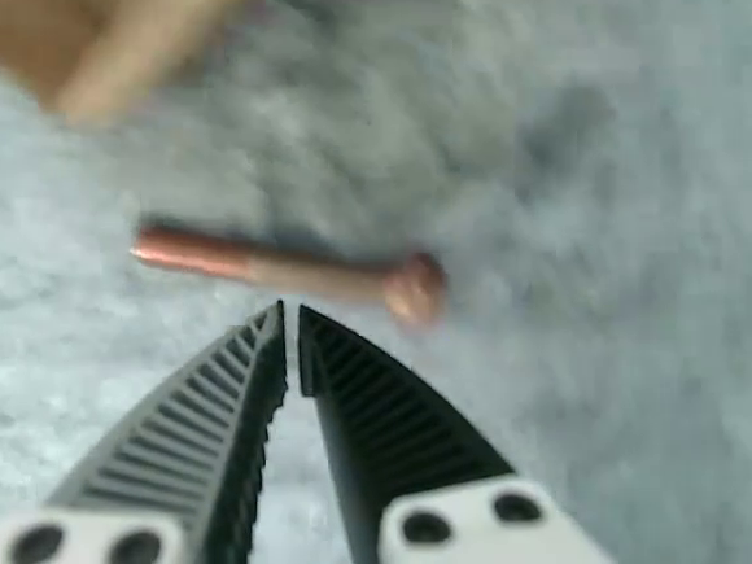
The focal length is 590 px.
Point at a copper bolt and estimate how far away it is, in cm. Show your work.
Location: (410, 288)
Edges: (143, 261), (443, 291)
Size in the image = sqrt((443 - 143)^2 + (291 - 261)^2) = 301 px
True size: about 7.5 cm
Distance = focal length * true size / size in the image = 590 * 7.5 / 301 = 14.7 cm
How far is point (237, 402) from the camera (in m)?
0.096
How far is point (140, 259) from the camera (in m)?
0.145
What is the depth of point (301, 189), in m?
0.139
